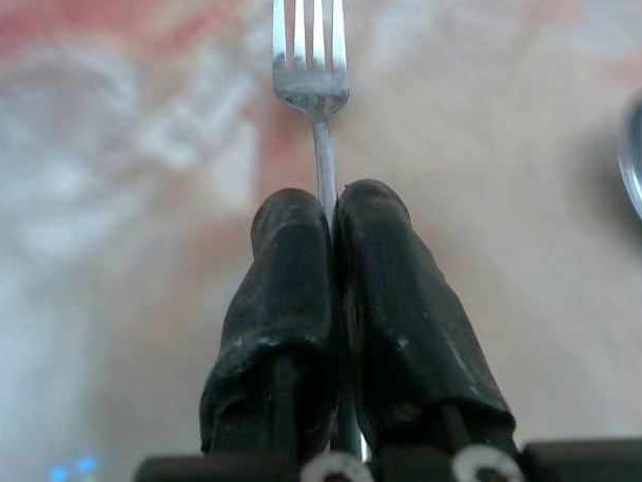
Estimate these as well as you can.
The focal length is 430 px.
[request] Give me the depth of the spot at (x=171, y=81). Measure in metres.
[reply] 0.172
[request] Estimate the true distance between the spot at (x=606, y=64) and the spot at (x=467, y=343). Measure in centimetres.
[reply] 15.3
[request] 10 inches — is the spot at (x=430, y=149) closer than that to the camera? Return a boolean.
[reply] True
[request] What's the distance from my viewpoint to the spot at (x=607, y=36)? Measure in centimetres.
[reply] 17.0
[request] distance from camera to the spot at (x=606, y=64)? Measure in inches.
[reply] 6.3
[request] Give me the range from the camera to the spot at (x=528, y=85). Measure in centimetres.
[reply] 15.8
